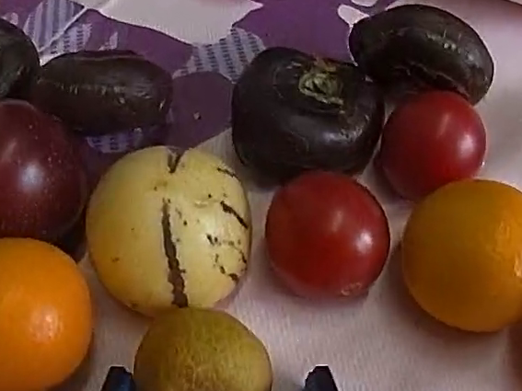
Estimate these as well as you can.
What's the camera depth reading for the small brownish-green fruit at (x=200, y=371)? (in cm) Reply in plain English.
The estimated depth of the small brownish-green fruit at (x=200, y=371) from the camera is 10.9 centimeters.
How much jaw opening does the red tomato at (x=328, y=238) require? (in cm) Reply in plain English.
The physical width of the red tomato at (x=328, y=238) comes out to 2.8 centimeters.
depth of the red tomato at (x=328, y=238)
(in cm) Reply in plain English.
The red tomato at (x=328, y=238) appears at a camera distance of 12.3 centimeters.
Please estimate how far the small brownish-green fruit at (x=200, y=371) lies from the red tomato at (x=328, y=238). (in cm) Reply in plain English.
From the small brownish-green fruit at (x=200, y=371) to the red tomato at (x=328, y=238) it is 4.0 centimeters.
